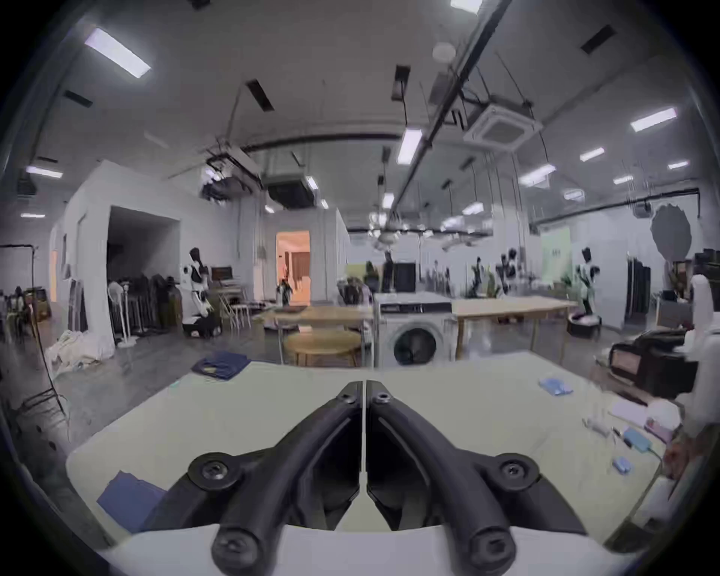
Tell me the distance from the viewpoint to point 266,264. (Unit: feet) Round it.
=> Approximately 20 ft.
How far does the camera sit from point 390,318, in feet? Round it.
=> Its depth is about 5 ft.
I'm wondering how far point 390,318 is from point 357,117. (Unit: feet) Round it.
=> ~17 ft
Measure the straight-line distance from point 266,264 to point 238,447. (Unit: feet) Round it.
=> About 21 ft, straight-line.
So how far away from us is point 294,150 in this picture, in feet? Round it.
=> It's about 19 ft away.
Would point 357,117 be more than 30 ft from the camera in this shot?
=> no
